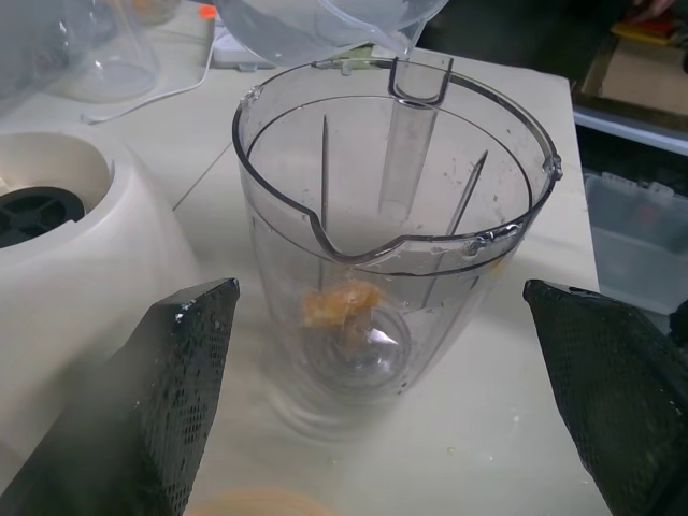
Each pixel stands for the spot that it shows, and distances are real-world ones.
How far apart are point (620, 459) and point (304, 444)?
21.8 centimetres

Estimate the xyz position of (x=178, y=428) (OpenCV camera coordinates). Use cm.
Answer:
(-2.5, 2.6, 6.6)

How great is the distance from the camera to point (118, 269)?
0.192m

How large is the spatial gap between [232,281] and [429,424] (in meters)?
0.213

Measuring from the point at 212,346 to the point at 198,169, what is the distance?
377 millimetres

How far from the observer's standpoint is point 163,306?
0.241 ft

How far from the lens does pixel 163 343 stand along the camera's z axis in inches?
2.51

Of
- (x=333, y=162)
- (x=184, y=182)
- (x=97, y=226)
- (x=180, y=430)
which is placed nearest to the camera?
(x=180, y=430)

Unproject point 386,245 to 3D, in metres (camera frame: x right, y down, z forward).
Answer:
(0.014, -0.005, 0.134)

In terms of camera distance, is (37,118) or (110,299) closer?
(110,299)

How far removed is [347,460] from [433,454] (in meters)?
0.053

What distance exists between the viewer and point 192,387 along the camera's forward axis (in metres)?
0.071

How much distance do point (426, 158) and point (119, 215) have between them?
15.3 centimetres

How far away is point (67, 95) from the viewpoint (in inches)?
19.47

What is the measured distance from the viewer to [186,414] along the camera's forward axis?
0.069 meters

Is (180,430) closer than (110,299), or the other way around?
(180,430)

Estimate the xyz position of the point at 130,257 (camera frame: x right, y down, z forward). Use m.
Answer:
(-0.097, -0.001, 0.195)

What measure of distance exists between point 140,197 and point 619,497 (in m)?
0.200

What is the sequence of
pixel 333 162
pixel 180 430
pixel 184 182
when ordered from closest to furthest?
1. pixel 180 430
2. pixel 333 162
3. pixel 184 182

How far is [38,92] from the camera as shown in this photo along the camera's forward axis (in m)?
0.496

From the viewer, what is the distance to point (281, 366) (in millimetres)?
291

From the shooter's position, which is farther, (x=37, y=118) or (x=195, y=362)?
(x=37, y=118)

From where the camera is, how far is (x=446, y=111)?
8.24 inches
